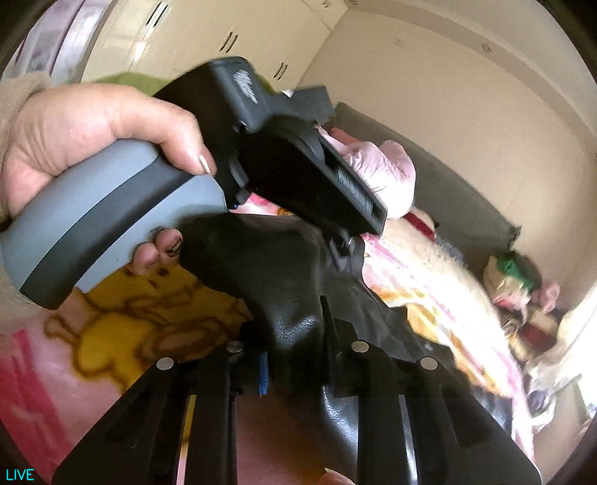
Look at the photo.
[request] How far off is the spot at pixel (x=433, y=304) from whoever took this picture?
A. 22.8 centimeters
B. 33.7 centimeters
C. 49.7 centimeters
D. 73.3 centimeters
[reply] C
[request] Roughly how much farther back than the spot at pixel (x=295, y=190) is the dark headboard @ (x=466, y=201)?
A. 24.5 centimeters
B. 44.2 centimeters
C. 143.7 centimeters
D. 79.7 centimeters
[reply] C
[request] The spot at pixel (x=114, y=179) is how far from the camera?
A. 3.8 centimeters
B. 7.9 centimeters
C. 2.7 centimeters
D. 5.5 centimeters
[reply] B
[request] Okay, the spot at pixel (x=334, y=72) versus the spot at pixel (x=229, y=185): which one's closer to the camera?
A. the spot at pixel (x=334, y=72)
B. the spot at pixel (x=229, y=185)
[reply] B
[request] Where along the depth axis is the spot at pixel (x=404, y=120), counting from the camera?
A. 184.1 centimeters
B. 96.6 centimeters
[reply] A
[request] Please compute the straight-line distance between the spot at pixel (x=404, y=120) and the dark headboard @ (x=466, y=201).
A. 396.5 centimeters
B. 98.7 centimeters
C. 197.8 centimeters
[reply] B
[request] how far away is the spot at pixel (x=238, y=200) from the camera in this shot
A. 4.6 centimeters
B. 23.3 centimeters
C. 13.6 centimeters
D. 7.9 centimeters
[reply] C
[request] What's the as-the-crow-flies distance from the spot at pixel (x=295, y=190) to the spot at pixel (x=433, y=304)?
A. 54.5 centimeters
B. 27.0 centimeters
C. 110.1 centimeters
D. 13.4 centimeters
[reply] A
